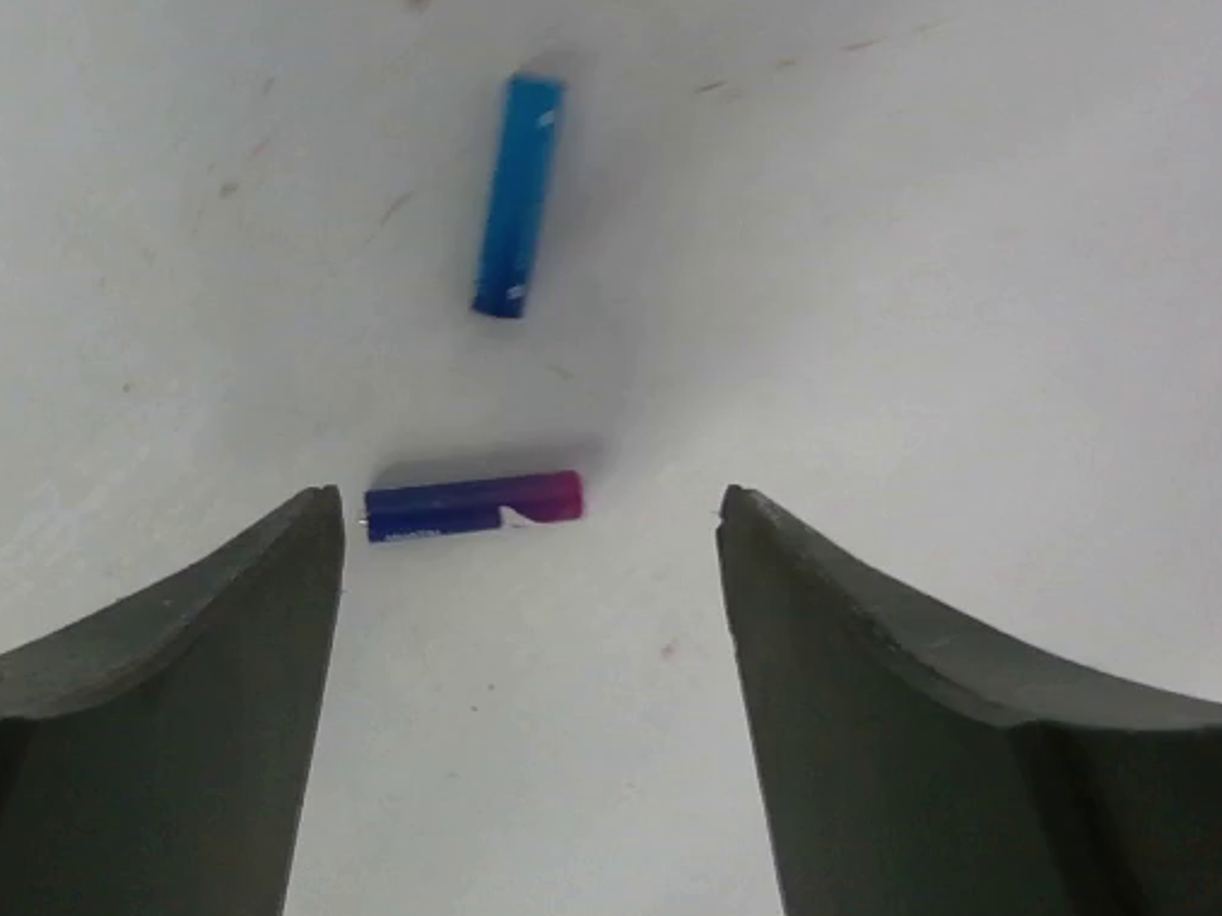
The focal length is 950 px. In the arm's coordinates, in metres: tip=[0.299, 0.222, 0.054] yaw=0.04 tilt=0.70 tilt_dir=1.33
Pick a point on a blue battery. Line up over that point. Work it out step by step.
Blue battery: at (533, 97)
Going straight down, the gripper lands at: (484, 438)
Gap right in the picture ≈ 0.009 m
Gap up in the picture ≈ 0.065 m
Picture right, in the arm's axes = (cos(yaw), sin(yaw)) = (cos(0.04), sin(0.04)) = (0.999, 0.040)
Picture up, in the arm's axes = (-sin(yaw), cos(yaw)) = (-0.040, 0.999)
Move = gap right × picture right + gap up × picture up = 0.009 × (0.999, 0.040) + 0.065 × (-0.040, 0.999) = (0.006, 0.065) m
Goal = tip + move = (0.299, 0.222) + (0.006, 0.065) = (0.305, 0.287) m
Distance to move = √(0.006² + 0.065²) = 0.065 m
Already lined up (within 0.02 m)? 0.065 ≥ 0.02, so no
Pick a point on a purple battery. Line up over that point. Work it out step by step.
Purple battery: at (502, 502)
Going straight down, the gripper lands at: (484, 438)
Gap right in the picture ≈ 0.003 m
Gap up in the picture ≈ -0.012 m
Picture right, in the arm's axes = (cos(yaw), sin(yaw)) = (cos(0.04), sin(0.04)) = (0.999, 0.040)
Picture up, in the arm's axes = (-sin(yaw), cos(yaw)) = (-0.040, 0.999)
Move = gap right × picture right + gap up × picture up = 0.003 × (0.999, 0.040) + (-0.012) × (-0.040, 0.999) = (0.003, -0.012) m
Goal = tip + move = (0.299, 0.222) + (0.003, -0.012) = (0.302, 0.210) m
Distance to move = √(0.003² + (-0.012)²) = 0.012 m
Already lined up (within 0.02 m)? 0.012 < 0.02, so yes
